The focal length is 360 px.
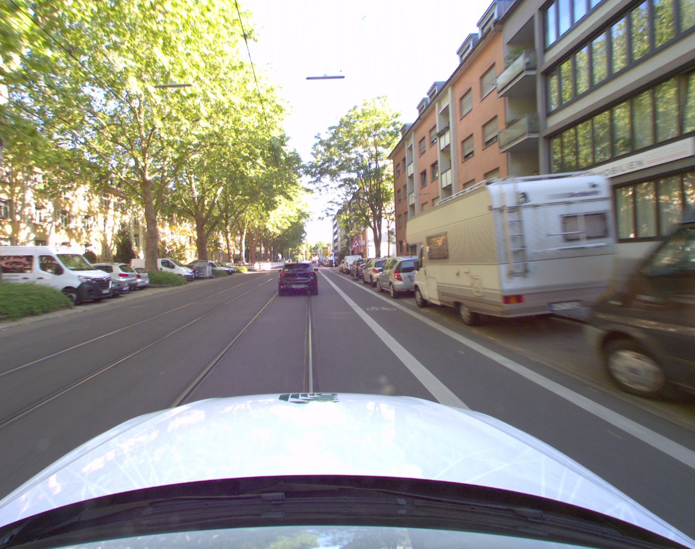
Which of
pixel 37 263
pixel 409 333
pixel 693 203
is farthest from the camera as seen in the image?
pixel 37 263

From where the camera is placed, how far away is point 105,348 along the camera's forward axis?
20.2ft

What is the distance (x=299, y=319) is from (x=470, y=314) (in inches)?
157

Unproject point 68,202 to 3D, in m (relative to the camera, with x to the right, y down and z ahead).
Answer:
(-26.56, -6.73, 30.81)

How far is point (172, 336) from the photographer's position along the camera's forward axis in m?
7.06

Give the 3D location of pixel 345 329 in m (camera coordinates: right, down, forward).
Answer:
(-0.09, 1.16, 7.91)

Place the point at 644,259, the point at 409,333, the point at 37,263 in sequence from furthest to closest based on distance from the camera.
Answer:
the point at 37,263 > the point at 409,333 > the point at 644,259

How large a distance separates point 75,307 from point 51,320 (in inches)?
104

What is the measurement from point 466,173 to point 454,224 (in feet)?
59.1

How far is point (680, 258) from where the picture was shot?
3.84 m

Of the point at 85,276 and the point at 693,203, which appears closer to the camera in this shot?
the point at 693,203

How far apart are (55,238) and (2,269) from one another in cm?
2390

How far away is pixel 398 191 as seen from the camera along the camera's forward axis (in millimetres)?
42344

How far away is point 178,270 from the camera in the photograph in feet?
85.2

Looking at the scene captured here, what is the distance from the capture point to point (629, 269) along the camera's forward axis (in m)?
4.39

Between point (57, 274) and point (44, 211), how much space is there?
70.1ft

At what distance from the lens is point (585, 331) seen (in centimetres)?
517

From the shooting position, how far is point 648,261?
4.12m

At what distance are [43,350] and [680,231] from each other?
9.23 m

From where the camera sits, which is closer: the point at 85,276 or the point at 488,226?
the point at 488,226

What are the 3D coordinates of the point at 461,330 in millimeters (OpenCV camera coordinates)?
(2356, 1149, 8037)

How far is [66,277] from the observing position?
1275cm

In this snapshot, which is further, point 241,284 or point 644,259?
point 241,284
